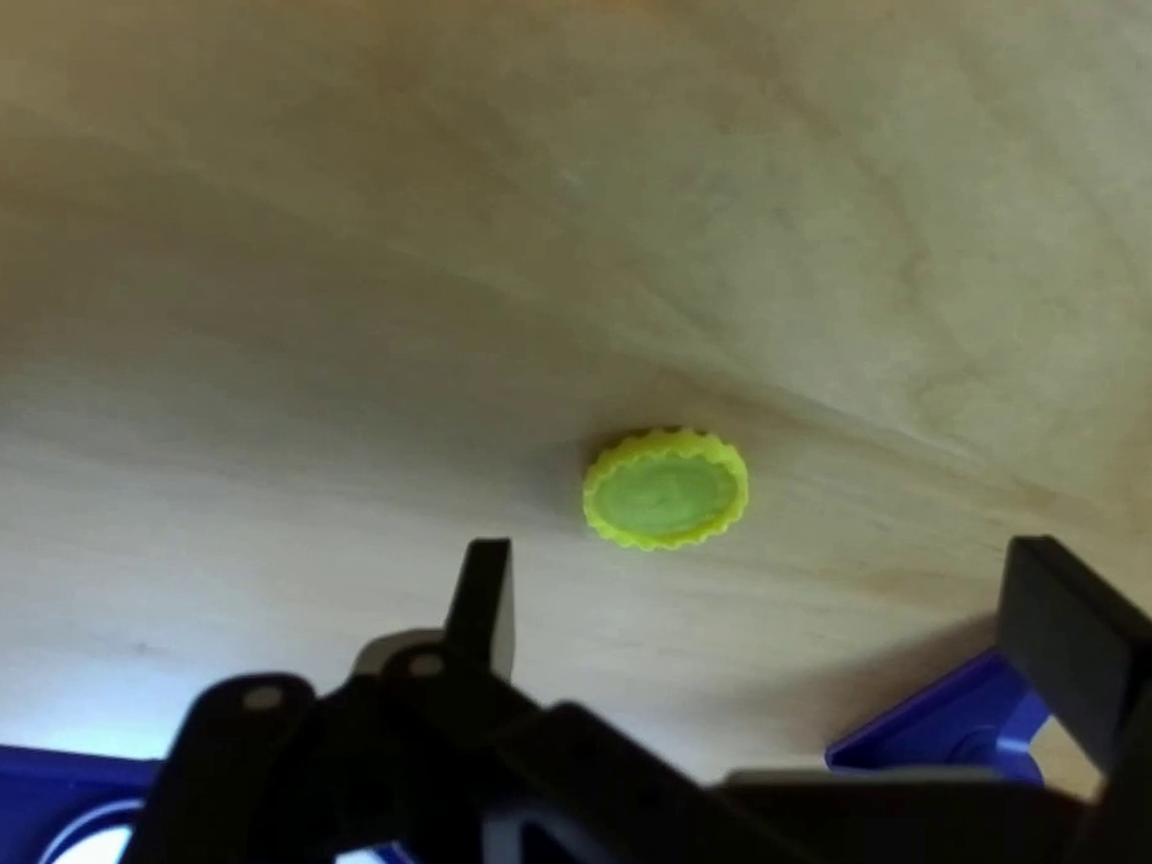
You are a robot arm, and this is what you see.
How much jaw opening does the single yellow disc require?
~3.2cm
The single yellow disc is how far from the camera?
~17.3cm
